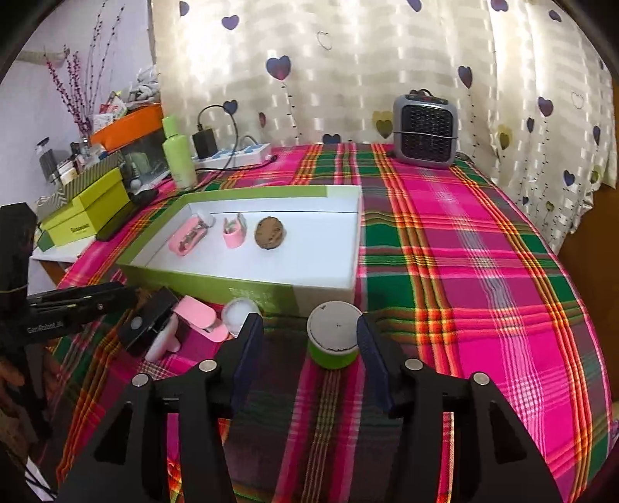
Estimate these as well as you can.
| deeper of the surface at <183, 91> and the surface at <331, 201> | the surface at <183, 91> |
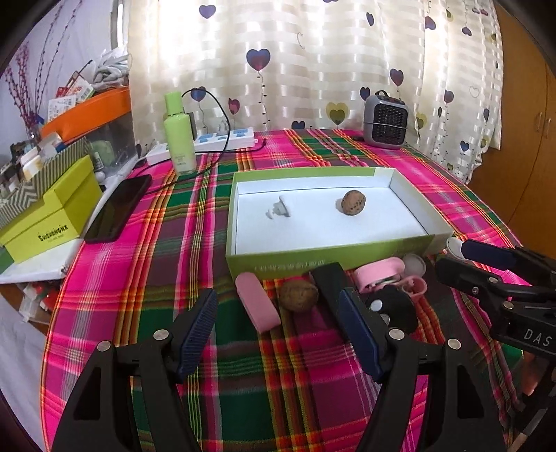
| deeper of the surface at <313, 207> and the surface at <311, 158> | the surface at <311, 158> |
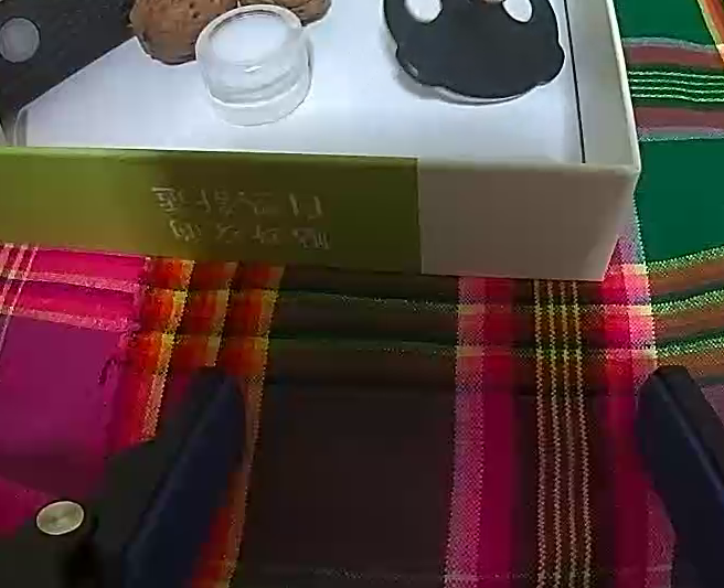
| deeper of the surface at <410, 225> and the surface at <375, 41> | the surface at <375, 41> |
